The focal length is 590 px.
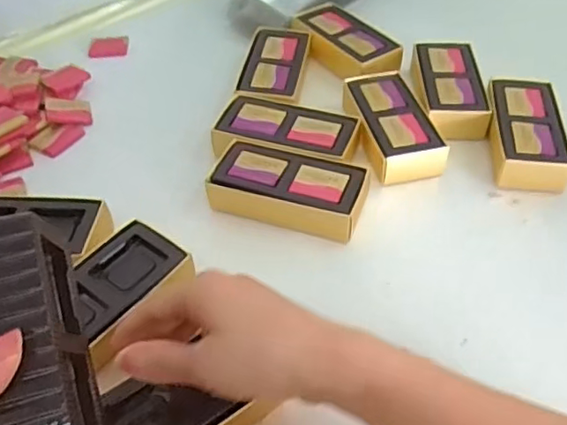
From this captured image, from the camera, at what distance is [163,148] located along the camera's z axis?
522mm

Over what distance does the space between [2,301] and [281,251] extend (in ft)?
0.692

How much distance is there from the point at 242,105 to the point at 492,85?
22.5 centimetres

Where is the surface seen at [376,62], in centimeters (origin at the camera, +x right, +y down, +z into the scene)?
(8.9, -14.4, 55.8)

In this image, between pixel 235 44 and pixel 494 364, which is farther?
pixel 235 44

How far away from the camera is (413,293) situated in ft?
1.320

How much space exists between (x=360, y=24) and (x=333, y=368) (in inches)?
16.93

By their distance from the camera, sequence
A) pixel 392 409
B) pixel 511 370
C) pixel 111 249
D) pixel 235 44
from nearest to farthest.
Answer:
pixel 392 409
pixel 511 370
pixel 111 249
pixel 235 44

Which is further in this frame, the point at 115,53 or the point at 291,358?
the point at 115,53

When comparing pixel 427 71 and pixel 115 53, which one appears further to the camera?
pixel 115 53

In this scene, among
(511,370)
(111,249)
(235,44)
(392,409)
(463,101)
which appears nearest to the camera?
(392,409)

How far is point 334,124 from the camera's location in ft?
1.608

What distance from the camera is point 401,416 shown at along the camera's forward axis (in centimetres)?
26.3

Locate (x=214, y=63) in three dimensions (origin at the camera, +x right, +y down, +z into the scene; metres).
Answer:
(-0.071, -0.155, 0.612)

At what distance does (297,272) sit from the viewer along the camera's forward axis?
0.402 m

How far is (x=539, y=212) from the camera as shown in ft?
1.510

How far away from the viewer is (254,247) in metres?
0.426

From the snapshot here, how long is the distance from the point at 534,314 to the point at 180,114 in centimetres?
35.2

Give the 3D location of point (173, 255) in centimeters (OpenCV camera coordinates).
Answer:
(-7.4, 2.9, 39.7)

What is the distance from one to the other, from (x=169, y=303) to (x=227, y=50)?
383mm

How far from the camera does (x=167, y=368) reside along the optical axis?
11.52 inches

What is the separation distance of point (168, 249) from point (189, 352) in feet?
0.398

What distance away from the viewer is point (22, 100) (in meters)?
0.544
